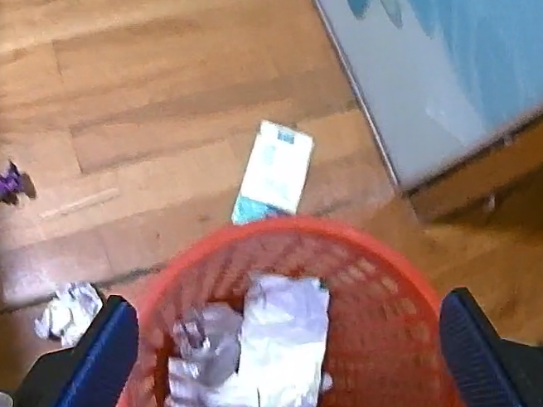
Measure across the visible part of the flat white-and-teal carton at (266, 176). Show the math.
True size ≈ 7.8 cm
Edge pixels: (244, 170), (303, 188)
Size in the image = sqrt((303 - 244)^2 + (188 - 170)^2) = 62 px
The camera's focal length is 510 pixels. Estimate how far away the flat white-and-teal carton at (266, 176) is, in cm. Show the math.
Distance = focal length * true size / size in the image = 510 * 7.8 / 62 = 64.2 cm
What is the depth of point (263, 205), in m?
0.632
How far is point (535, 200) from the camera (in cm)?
77.4
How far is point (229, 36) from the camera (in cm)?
69.6
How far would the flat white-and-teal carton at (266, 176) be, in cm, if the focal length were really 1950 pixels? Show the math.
Distance = focal length * true size / size in the image = 1950 * 7.8 / 62 = 245.3 cm
